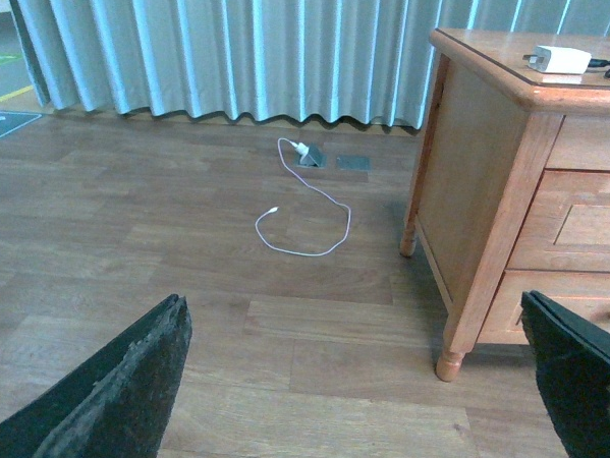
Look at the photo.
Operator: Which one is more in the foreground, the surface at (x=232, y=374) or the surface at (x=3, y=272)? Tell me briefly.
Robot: Closer: the surface at (x=232, y=374)
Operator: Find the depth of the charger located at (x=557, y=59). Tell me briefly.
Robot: Roughly 0.433 m from the viewpoint.
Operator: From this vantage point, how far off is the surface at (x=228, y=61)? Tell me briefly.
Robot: Roughly 1.617 m from the viewpoint.
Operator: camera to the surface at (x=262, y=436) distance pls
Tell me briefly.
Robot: The camera is 0.620 m from the surface at (x=262, y=436).
